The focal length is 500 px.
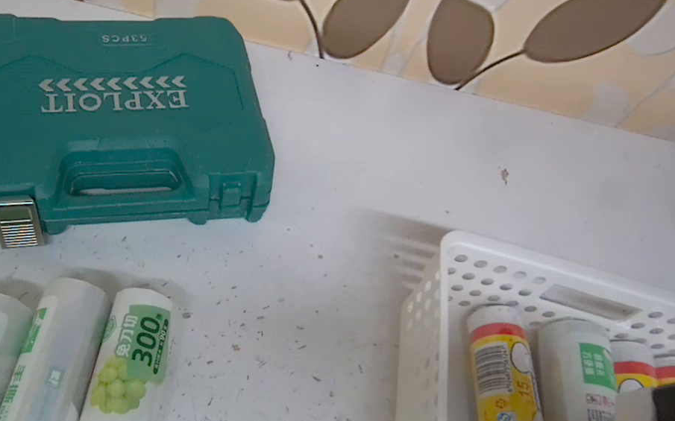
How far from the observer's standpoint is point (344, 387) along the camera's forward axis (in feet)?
1.243

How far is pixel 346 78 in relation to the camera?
59.2 cm

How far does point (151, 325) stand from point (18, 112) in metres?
0.196

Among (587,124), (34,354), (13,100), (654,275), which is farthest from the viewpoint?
(587,124)

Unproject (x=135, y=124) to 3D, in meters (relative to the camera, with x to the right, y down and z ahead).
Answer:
(-0.159, -0.064, 0.382)

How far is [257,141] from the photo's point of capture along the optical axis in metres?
0.411

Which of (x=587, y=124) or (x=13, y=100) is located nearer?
(x=13, y=100)

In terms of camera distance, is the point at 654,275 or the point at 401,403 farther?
the point at 654,275

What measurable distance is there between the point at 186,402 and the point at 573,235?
16.00 inches

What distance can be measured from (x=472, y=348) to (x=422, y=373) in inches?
2.72

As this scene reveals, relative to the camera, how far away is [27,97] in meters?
0.364

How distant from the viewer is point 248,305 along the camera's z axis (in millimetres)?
389

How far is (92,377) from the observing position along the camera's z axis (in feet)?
0.920

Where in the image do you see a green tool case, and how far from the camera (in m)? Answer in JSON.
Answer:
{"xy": [115, 125], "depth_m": 0.376}

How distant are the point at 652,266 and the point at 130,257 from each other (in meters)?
0.490

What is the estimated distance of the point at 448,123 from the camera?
599mm

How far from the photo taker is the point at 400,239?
482mm

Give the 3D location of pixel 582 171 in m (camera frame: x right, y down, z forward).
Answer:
(0.244, -0.030, 0.618)
